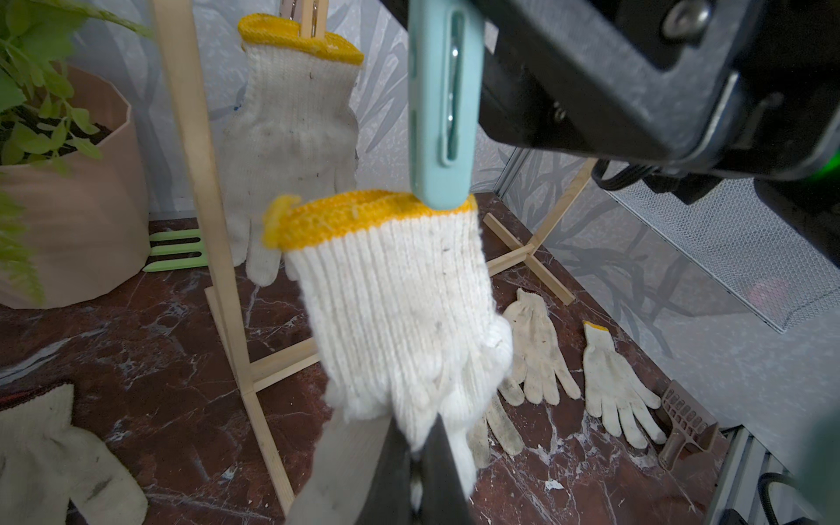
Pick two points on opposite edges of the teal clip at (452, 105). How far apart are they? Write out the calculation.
Actual span ≈ 1.6 cm
Edge pixels: (409, 105), (479, 105)
Span in the image = 479 - 409 = 70 px
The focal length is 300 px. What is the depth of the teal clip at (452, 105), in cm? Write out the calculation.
Depth = focal length × actual span / span in the image = 300 × 1.6 / 70 = 6.9 cm
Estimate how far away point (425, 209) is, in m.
0.083
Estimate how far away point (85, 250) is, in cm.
29.5
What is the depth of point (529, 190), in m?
0.874
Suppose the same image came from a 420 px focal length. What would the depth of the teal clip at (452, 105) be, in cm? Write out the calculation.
Depth = focal length × actual span / span in the image = 420 × 1.6 / 70 = 9.6 cm
